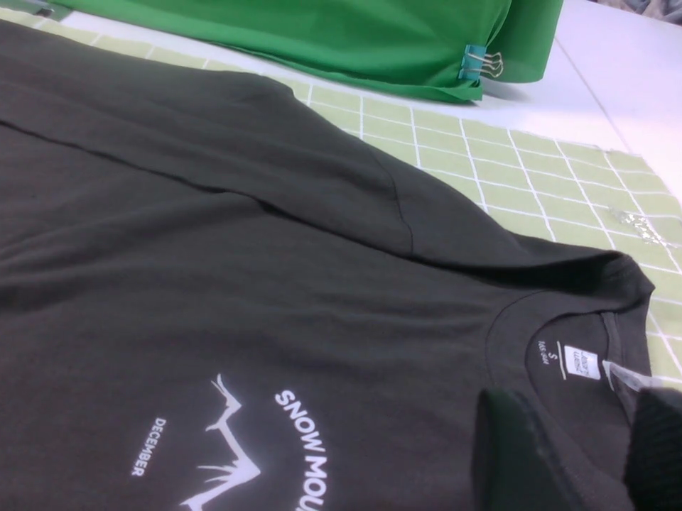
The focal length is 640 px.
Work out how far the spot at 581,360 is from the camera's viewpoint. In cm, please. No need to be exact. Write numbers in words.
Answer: thirty-seven centimetres
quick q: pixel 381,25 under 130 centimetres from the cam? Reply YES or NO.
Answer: YES
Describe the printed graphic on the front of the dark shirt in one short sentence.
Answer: It has a white mountain-like outline with white lettering around it.
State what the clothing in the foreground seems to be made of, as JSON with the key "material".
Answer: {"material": "fabric"}
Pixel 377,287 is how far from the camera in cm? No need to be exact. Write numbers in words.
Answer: thirty-eight centimetres
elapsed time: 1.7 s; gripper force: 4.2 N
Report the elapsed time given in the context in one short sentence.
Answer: The elapsed time is 1.7 s.
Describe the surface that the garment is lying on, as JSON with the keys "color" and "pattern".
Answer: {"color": "light green", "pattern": "white grid lines"}
